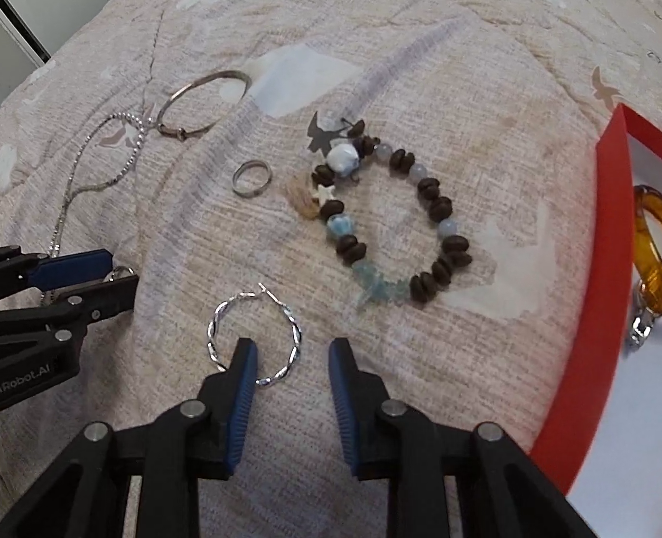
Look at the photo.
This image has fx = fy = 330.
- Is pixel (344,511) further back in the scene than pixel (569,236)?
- no
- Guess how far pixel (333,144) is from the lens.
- 143 mm
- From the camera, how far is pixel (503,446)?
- 63 mm
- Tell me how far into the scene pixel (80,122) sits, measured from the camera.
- 192 mm
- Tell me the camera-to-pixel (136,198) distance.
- 156 mm
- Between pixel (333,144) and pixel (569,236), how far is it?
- 117 mm
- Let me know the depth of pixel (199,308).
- 127 mm
